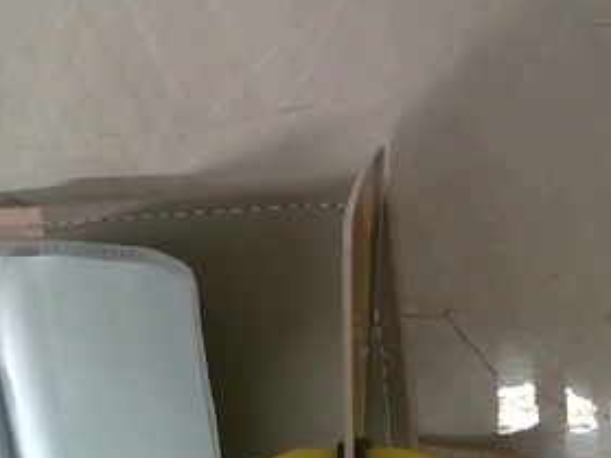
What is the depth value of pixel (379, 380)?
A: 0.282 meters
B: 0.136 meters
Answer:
B
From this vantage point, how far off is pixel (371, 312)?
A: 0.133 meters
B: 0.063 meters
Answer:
A
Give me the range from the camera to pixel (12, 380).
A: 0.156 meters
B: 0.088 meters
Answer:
A
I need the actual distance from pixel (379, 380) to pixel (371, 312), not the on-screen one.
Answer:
0.011 meters
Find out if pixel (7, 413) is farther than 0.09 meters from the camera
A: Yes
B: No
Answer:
A
